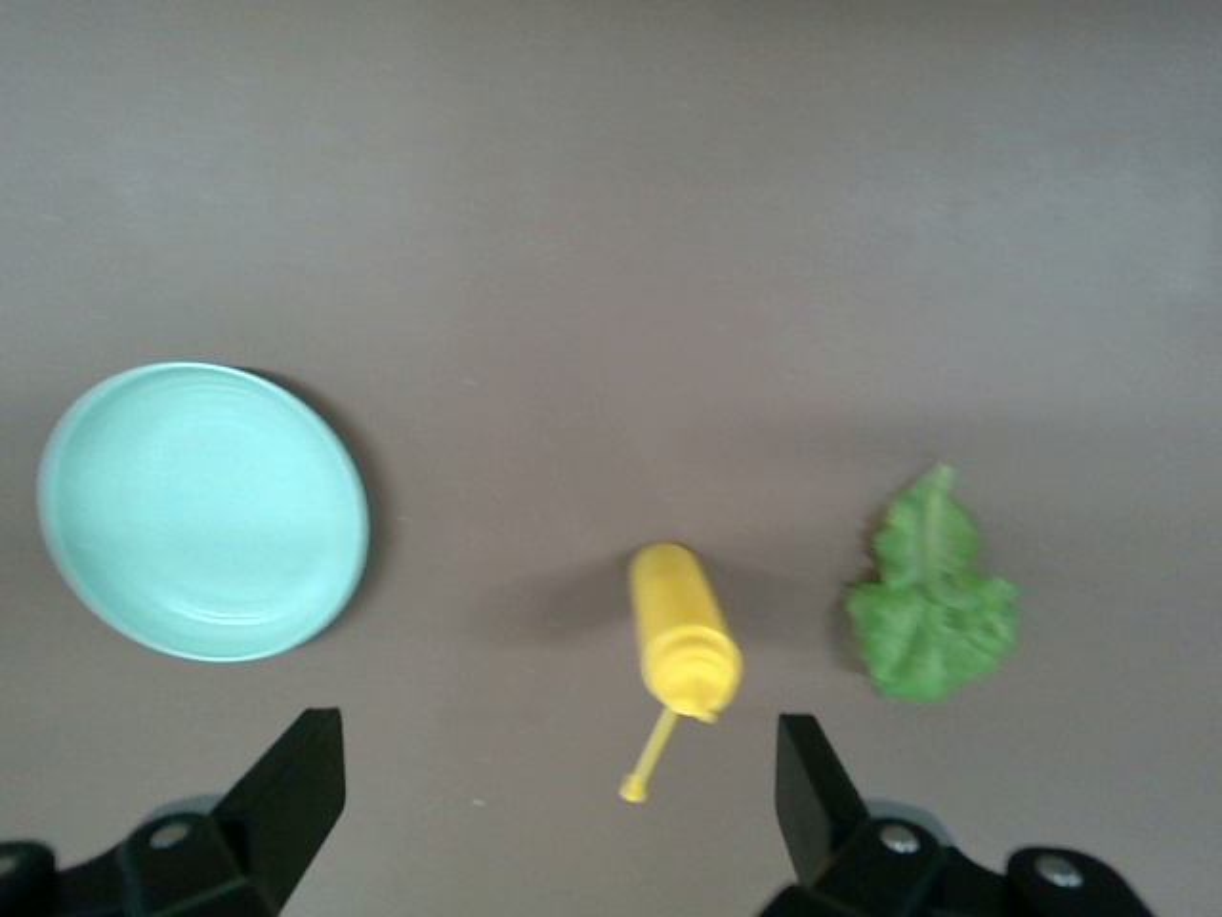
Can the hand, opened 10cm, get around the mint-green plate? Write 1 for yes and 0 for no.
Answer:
0
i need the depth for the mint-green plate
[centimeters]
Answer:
48.4cm.
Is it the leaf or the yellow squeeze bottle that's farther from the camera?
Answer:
The leaf.
